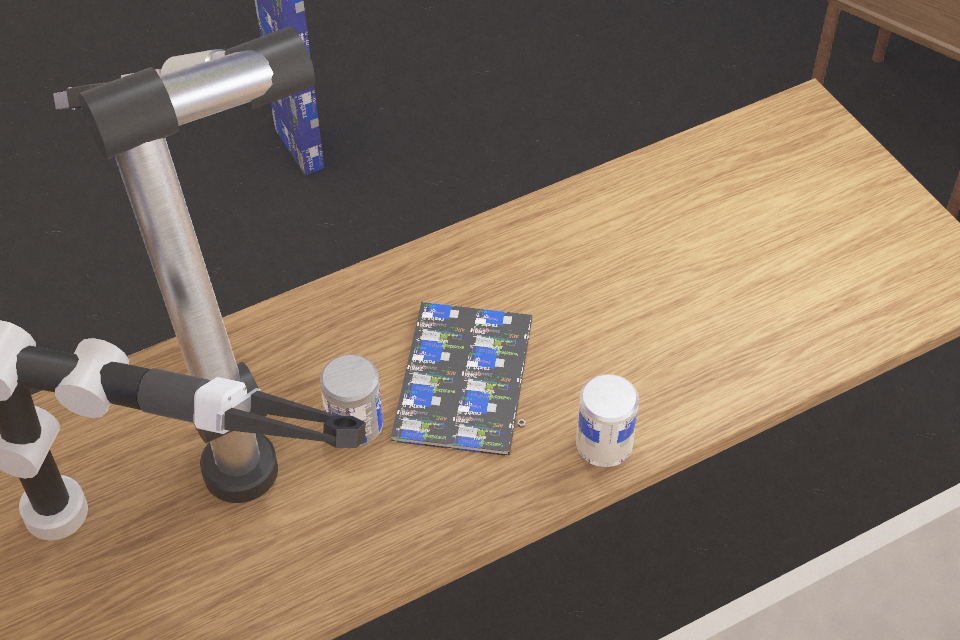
[INFO] the can at (x=353, y=392) z distance from camera: 1.9 m.
[INFO] the spot at (x=198, y=390) z-depth: 1.6 m.
[INFO] the spot at (x=228, y=473) or the nut at (x=345, y=431) farther away: The spot at (x=228, y=473).
[INFO] the spot at (x=78, y=348) camera depth: 1.6 m.
